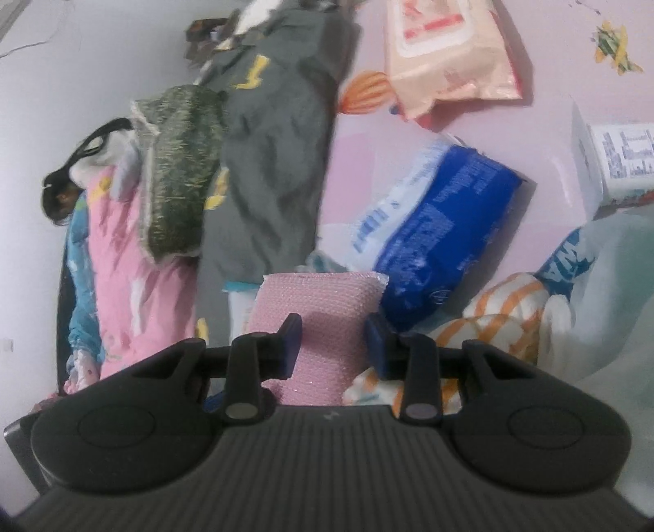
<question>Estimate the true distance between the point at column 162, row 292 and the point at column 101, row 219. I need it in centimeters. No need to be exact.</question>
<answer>Roughly 60 cm.</answer>
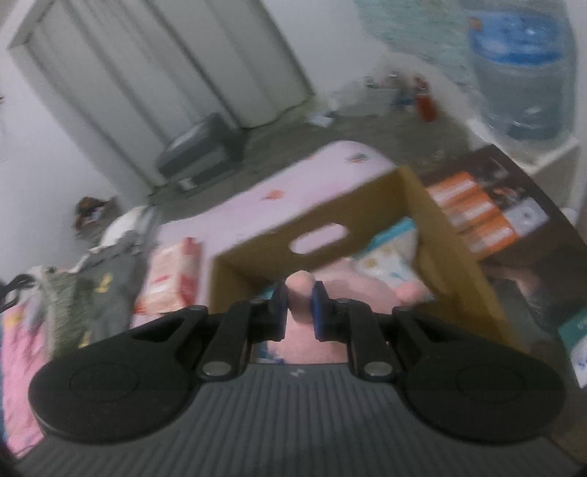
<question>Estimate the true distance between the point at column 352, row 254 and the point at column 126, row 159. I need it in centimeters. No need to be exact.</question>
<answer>Roughly 295 cm.</answer>
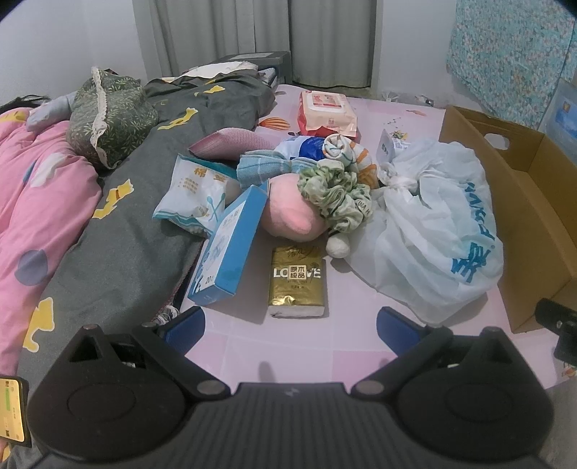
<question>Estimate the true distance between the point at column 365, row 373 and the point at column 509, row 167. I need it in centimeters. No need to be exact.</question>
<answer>Roughly 30 cm.</answer>
